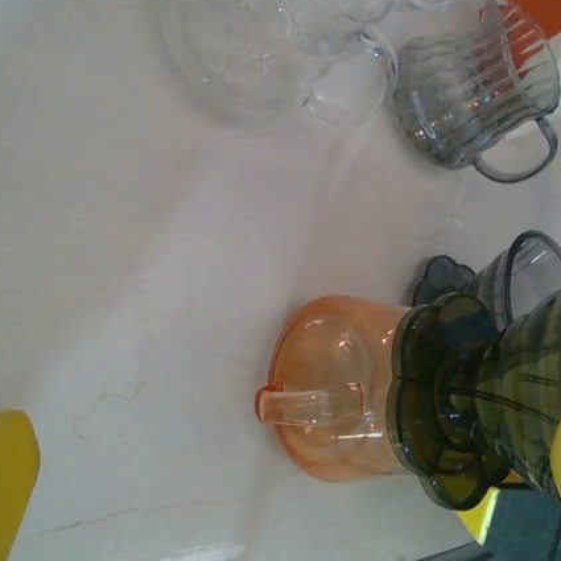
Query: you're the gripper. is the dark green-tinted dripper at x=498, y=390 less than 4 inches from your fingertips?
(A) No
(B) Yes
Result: A
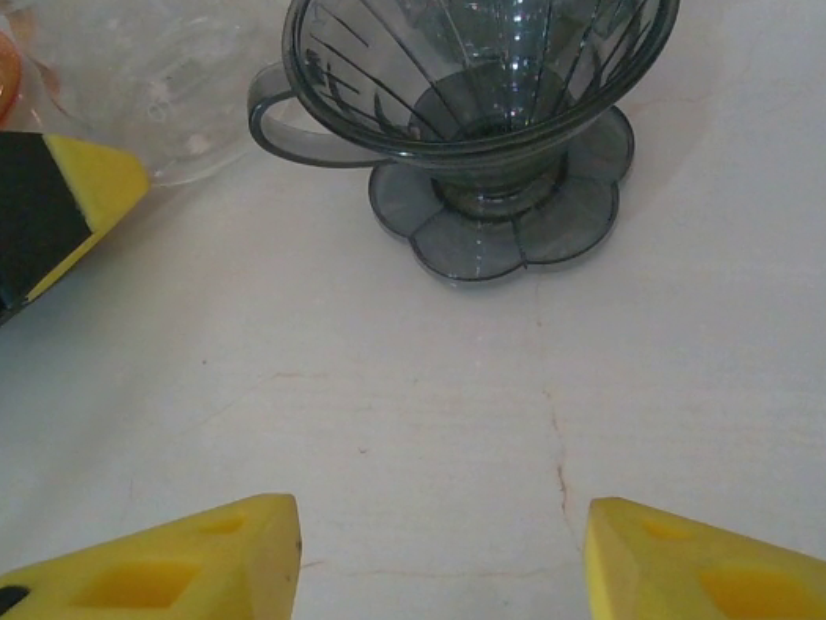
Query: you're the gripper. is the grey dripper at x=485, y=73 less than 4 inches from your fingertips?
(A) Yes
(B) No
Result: B
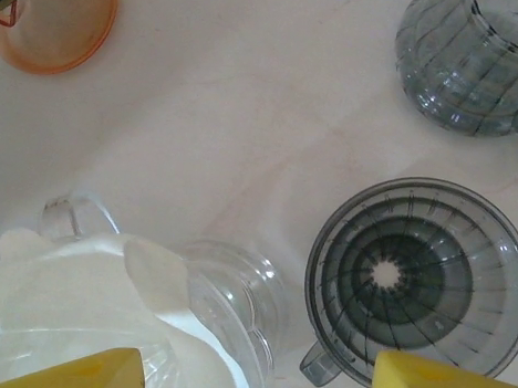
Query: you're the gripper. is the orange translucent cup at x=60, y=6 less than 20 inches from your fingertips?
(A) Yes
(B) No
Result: A
